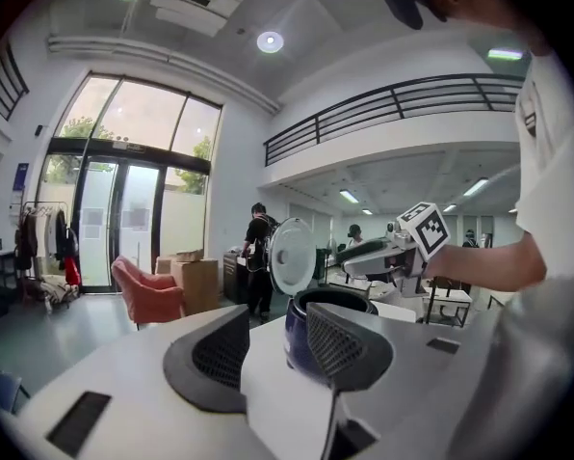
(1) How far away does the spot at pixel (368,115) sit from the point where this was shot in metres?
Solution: ~1.94 meters
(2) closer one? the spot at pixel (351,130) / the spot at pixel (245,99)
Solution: the spot at pixel (351,130)
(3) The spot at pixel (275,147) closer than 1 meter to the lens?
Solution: no
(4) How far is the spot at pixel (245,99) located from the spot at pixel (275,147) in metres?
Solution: ~1.63 meters
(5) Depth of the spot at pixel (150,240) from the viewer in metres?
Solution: ~2.00 meters
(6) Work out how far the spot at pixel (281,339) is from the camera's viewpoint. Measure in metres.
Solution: ~0.51 meters
